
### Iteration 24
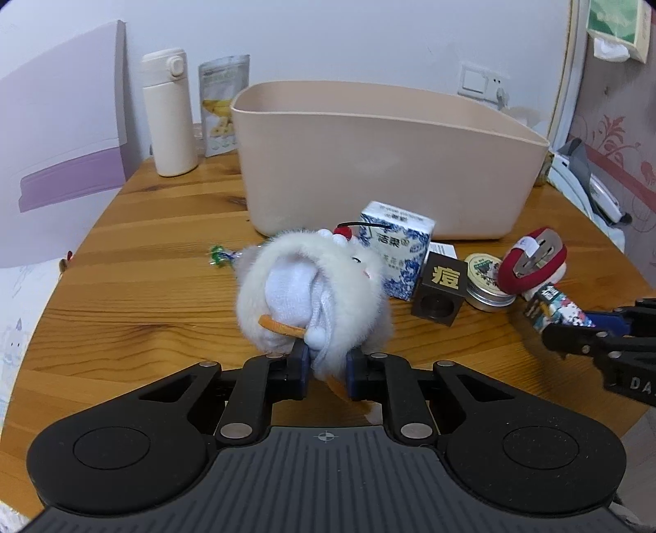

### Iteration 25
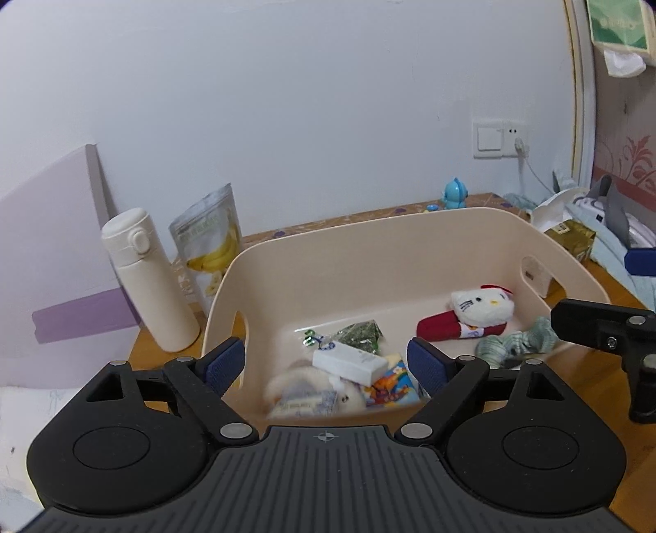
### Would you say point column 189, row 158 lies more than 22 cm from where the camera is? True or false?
true

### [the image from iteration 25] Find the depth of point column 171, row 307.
33.4 cm

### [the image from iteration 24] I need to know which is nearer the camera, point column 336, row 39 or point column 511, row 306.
point column 511, row 306

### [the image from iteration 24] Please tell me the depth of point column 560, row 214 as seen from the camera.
36.8 cm

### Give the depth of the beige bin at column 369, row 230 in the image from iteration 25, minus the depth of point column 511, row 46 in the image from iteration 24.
-23.7 cm

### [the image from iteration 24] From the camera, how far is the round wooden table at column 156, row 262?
25.0 cm

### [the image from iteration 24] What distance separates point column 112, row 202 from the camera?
33.5 cm

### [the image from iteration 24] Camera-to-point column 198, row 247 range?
26.8 cm

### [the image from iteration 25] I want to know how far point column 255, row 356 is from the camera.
28.0 cm

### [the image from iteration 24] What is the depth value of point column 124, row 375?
16.5 cm

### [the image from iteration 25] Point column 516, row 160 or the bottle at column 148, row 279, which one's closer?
the bottle at column 148, row 279

